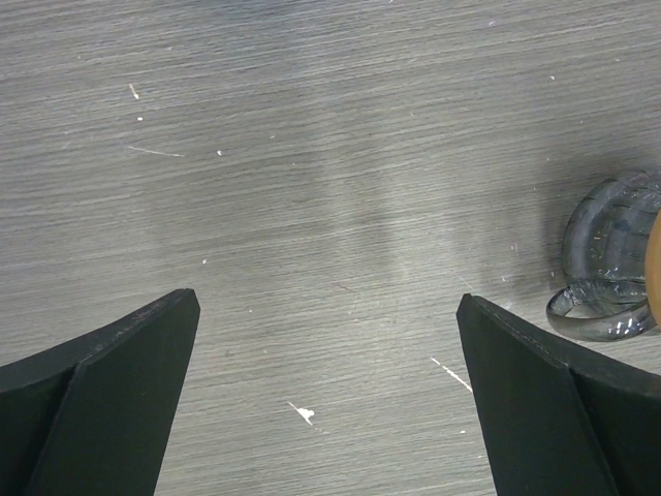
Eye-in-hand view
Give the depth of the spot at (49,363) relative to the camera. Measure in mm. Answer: 85 millimeters
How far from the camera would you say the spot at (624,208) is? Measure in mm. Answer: 259 millimeters
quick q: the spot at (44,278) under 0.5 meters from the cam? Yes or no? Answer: yes
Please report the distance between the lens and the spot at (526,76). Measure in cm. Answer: 29.2 centimeters
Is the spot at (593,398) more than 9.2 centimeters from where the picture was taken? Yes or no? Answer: no
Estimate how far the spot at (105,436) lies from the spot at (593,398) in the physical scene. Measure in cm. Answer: 9.1 centimeters
